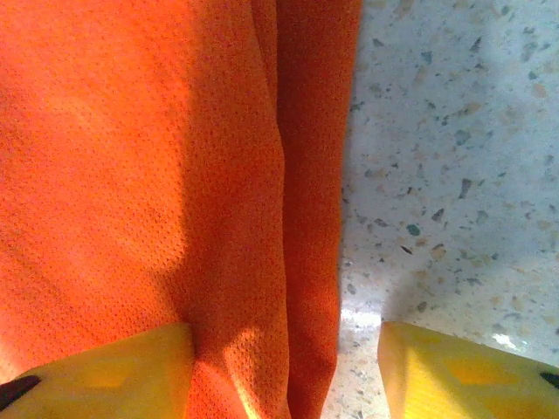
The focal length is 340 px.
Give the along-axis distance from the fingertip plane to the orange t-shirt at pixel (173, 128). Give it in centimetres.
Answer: 1.7 cm or so.
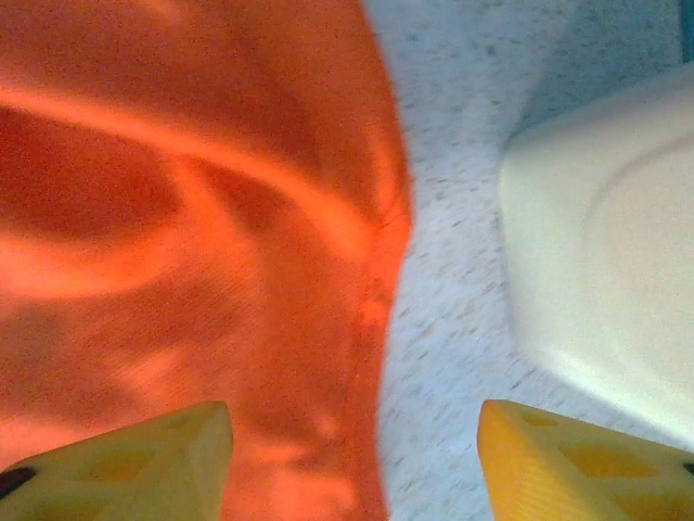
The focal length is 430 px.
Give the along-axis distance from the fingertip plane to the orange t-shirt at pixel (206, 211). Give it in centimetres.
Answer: 8.7 cm or so.
